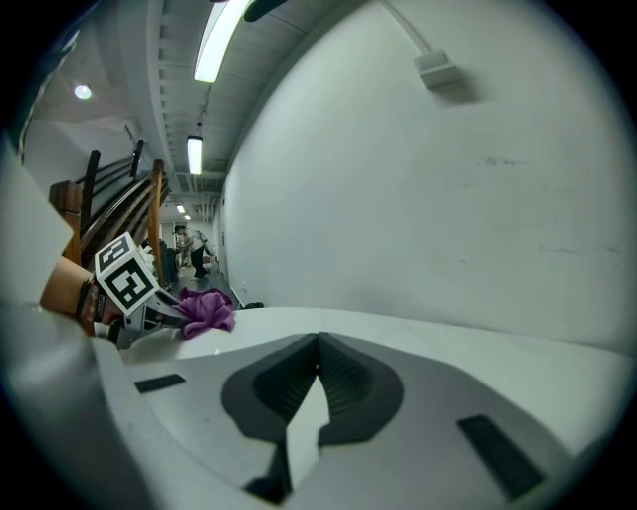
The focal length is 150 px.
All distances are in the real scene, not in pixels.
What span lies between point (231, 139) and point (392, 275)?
3.011 metres

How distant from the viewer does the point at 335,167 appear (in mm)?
444

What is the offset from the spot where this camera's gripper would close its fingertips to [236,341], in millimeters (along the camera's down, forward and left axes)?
(90, 115, 138)

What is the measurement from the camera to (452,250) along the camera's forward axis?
23.9 cm

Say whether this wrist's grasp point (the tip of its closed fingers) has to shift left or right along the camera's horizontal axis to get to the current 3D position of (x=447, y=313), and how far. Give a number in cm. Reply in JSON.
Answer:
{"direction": "right", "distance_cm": 27.3}

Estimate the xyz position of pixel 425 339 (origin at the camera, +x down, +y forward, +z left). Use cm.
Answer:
(13.8, 20.7, -18.0)

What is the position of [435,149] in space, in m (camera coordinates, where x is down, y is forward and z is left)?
(-0.230, 0.229, -0.244)

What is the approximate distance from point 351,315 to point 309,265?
12.69 inches

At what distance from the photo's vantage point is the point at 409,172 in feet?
0.929

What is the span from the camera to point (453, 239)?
23.6 cm

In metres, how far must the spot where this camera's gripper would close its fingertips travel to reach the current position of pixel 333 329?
0.181

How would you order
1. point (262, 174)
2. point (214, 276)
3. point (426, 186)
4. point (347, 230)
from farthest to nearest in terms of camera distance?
1. point (214, 276)
2. point (262, 174)
3. point (347, 230)
4. point (426, 186)

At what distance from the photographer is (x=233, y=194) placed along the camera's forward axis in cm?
186.7

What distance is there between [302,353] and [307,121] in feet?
2.681

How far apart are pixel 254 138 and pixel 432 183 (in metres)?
1.578

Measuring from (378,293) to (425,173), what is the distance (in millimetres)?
306

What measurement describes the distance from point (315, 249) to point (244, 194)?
125.2 cm

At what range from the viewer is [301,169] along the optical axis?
23.29 inches

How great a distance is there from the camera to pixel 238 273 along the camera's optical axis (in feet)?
5.867

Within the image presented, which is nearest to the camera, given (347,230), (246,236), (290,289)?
(347,230)

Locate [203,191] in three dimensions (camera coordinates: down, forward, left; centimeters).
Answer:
(-184.7, 332.4, 321.8)

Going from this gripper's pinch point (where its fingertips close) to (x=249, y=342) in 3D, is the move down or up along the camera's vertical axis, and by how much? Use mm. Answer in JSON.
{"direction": "down", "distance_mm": 89}

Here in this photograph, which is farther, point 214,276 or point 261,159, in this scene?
point 214,276

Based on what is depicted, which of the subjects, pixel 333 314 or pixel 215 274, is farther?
pixel 215 274

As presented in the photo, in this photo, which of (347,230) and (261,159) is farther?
(261,159)

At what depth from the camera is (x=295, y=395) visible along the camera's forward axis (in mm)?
73

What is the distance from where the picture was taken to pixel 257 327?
0.269 metres
